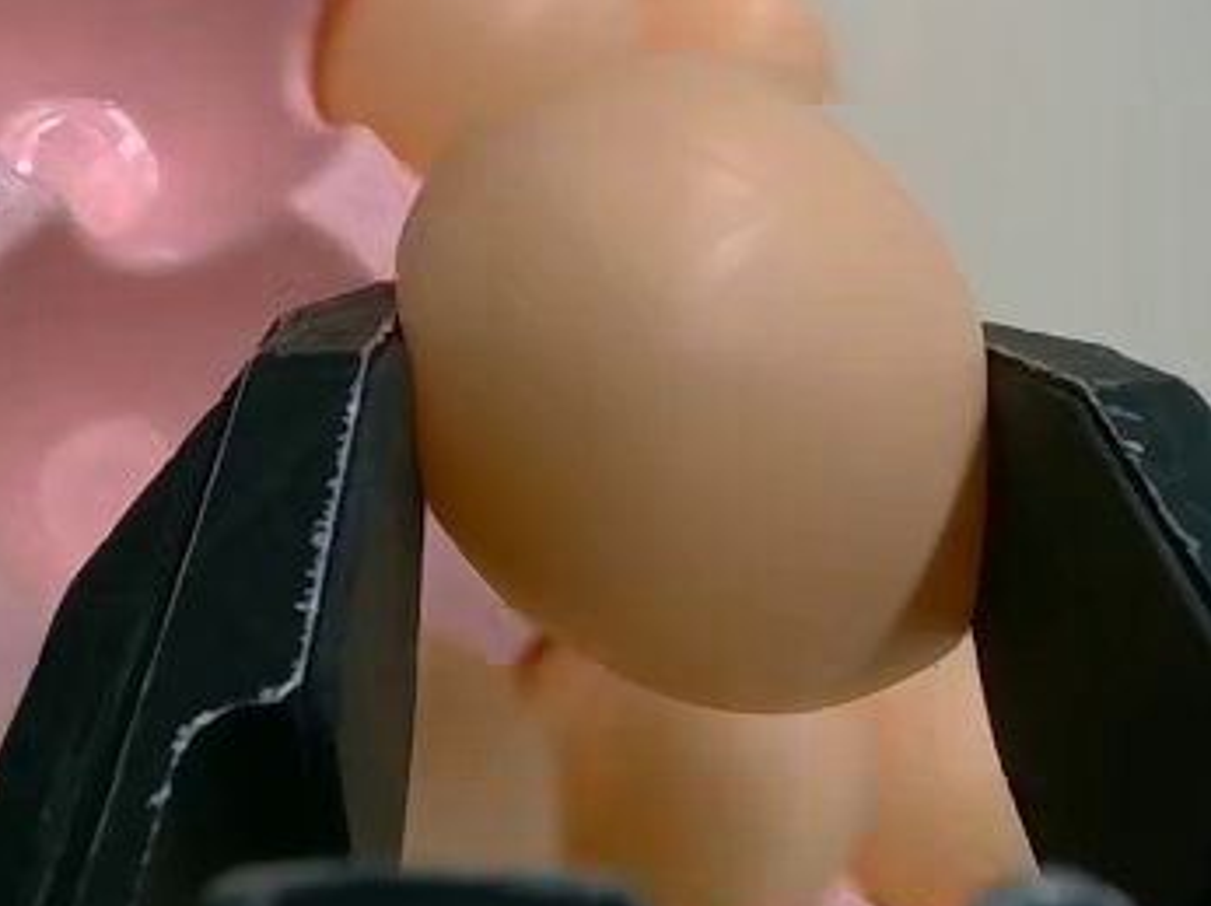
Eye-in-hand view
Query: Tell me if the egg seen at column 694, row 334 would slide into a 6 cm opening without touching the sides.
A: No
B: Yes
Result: B
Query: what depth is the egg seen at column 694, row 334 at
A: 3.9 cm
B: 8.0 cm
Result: B
